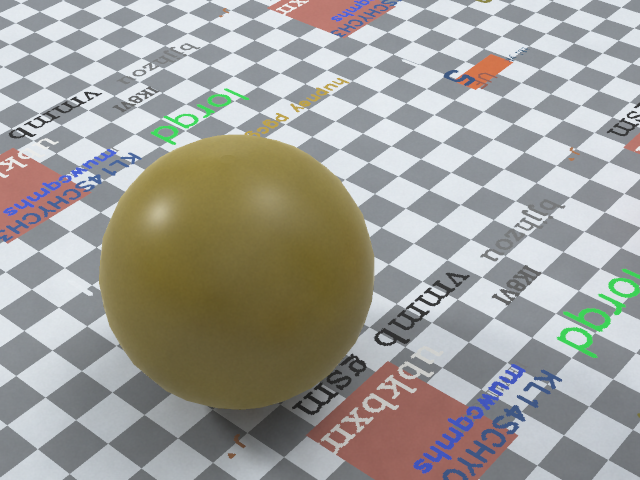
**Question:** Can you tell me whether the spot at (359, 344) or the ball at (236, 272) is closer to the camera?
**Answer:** The ball at (236, 272)

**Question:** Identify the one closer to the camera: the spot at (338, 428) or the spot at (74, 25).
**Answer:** The spot at (338, 428)

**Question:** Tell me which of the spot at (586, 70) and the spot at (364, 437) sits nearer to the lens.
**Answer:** The spot at (364, 437)

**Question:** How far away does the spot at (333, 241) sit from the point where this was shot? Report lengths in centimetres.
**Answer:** Approx. 27.2 centimeters

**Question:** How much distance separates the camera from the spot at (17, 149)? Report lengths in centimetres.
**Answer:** Approx. 40.9 centimeters

